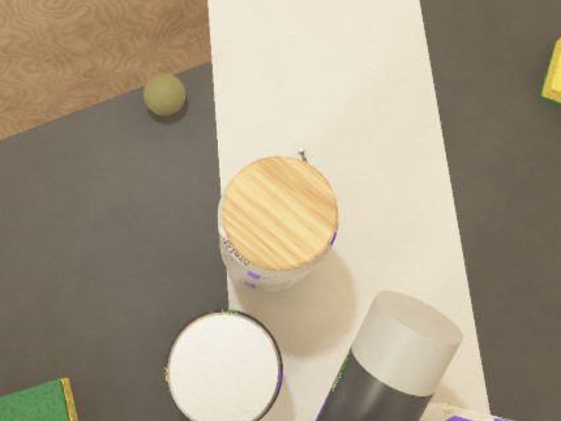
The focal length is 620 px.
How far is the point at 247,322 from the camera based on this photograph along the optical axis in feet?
1.515

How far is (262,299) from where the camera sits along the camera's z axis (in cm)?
56.7

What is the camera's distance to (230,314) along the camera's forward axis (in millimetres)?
462

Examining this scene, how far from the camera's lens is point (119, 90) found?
1.230m

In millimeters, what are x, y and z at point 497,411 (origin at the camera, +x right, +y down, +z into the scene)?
(187, 173, 564)

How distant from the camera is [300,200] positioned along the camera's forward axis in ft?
1.433

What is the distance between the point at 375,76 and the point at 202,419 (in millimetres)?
366

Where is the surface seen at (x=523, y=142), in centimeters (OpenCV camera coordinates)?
(23.6, -6.6, 62.0)

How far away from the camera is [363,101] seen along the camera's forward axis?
61.6 centimetres

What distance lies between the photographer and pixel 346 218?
58.9 centimetres

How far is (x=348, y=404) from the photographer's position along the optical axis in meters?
0.417
